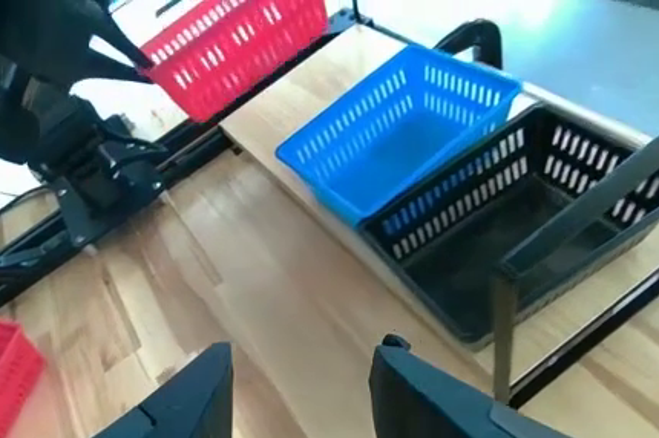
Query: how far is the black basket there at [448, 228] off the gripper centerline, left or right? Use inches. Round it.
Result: Right 5in.
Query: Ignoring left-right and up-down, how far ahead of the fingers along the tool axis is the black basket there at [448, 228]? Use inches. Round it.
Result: Around 10in.
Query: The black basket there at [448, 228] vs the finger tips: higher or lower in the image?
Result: Higher.
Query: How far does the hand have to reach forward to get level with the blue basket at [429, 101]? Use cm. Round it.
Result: Around 36cm.
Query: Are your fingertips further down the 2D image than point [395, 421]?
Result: No.
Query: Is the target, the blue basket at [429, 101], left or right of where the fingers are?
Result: Right.
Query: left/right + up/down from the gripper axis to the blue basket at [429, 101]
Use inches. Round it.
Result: Right 5in; up 2in.
